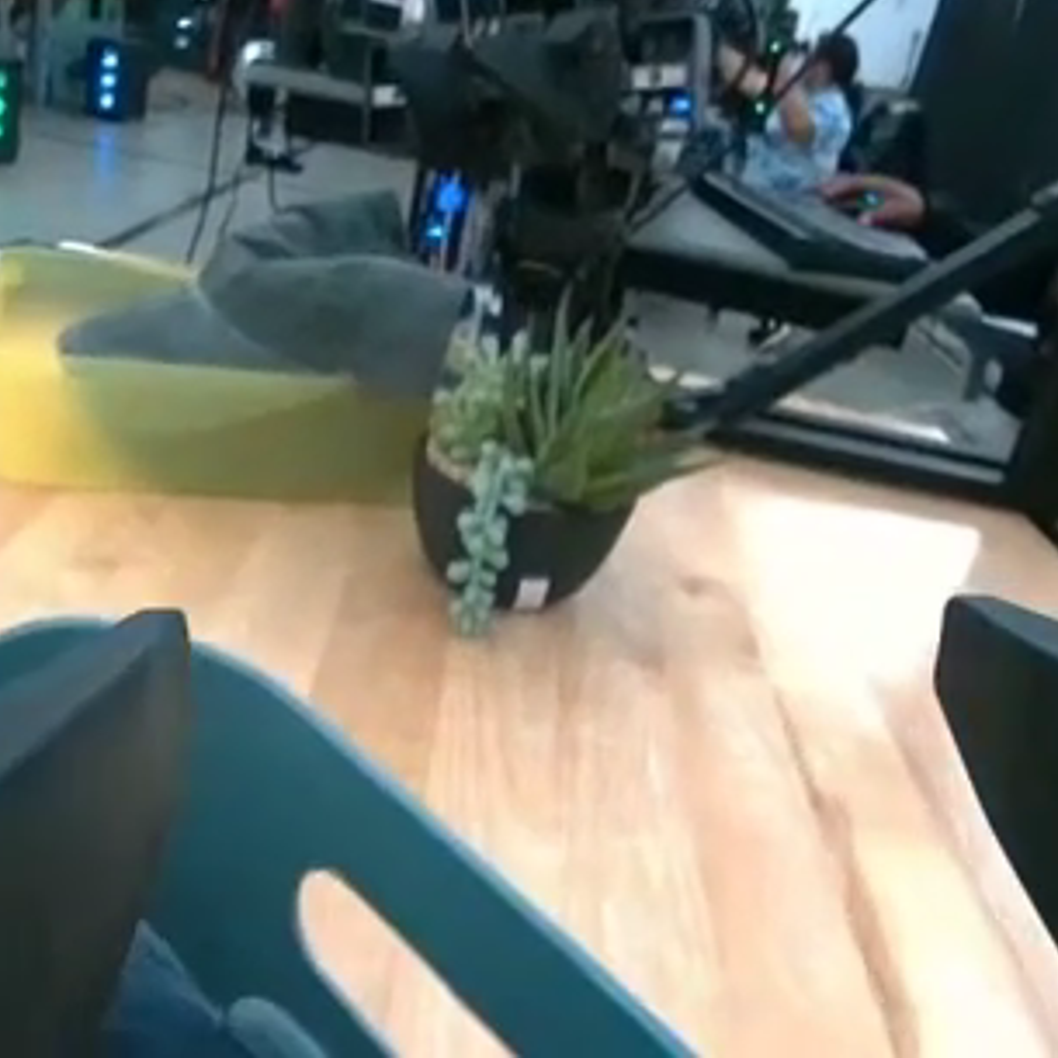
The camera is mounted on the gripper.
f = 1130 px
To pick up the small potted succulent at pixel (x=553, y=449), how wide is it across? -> 117mm
